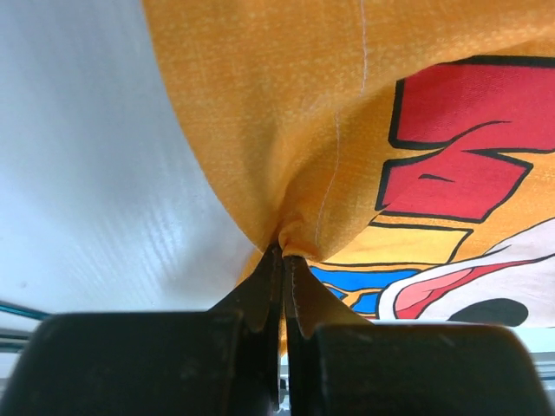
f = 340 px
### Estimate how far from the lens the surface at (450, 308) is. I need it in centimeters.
About 21.7 centimeters from the camera.

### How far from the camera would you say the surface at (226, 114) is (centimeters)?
Close to 10.0 centimeters.

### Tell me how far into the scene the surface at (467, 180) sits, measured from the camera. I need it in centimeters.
Looks like 12.9 centimeters.

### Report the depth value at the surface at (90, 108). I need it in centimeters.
That's 9.7 centimeters.

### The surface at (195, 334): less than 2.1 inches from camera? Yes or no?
Yes

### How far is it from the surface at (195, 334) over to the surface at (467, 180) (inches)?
Looks like 5.0 inches.

